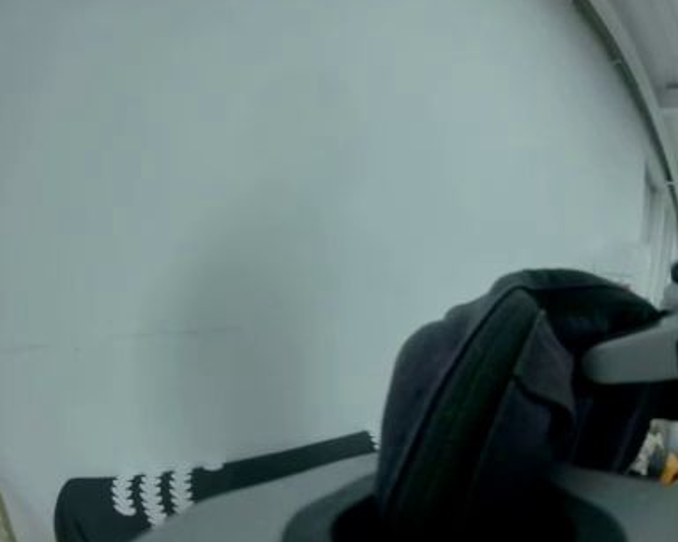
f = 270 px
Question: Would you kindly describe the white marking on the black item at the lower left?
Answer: White stripes with jagged edges

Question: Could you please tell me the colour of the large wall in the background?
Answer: Pale greyish white

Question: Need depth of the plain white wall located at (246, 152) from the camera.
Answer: 604 mm.

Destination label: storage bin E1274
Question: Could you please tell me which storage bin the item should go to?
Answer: E1274

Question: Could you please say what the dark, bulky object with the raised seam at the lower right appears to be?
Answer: It appears to be a dark fabric item, possibly a bag or pouch.

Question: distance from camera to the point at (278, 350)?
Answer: 647 mm.

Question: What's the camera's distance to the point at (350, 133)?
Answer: 679 mm.

